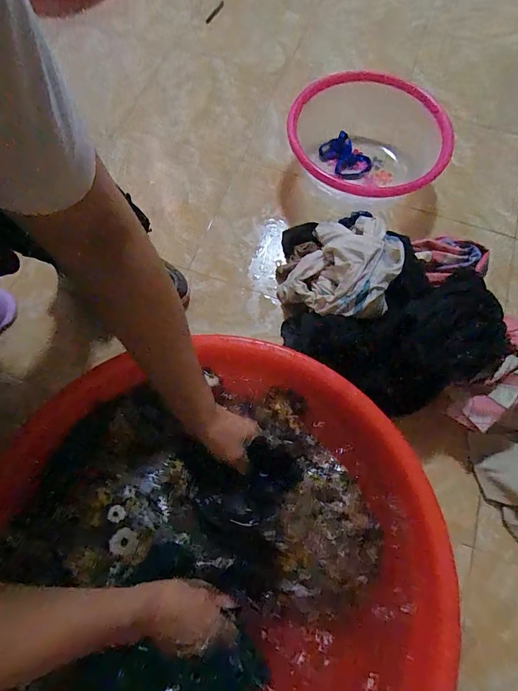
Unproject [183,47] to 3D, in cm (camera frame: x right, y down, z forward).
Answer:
(-22.1, -87.7, 110.3)

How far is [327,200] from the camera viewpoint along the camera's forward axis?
0.807 meters

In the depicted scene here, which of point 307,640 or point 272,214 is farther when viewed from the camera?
point 272,214

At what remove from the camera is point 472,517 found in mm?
572

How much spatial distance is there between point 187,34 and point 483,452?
1.323 m

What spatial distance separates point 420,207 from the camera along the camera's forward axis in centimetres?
77.7

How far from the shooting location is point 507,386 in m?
0.572

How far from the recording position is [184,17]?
1098 mm

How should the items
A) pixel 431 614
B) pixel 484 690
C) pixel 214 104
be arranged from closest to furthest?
pixel 431 614 → pixel 484 690 → pixel 214 104

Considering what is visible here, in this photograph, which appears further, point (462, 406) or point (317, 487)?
point (462, 406)

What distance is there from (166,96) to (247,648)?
1133 millimetres

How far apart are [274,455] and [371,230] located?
39.2 centimetres

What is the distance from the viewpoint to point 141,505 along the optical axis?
16.67 inches

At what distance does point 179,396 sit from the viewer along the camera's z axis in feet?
1.591

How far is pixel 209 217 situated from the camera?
2.577 feet

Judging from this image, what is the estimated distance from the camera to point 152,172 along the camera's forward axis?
81.1 cm

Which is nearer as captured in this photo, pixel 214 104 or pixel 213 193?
pixel 213 193

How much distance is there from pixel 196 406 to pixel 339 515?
0.729 ft

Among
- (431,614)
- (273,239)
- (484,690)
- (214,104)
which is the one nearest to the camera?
(431,614)

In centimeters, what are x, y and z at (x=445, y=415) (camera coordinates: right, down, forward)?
(28.8, 10.8, 57.9)

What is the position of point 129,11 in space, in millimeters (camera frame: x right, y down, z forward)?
(-411, -1057, 1183)

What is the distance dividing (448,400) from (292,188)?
0.553 metres

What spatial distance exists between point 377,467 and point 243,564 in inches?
7.89
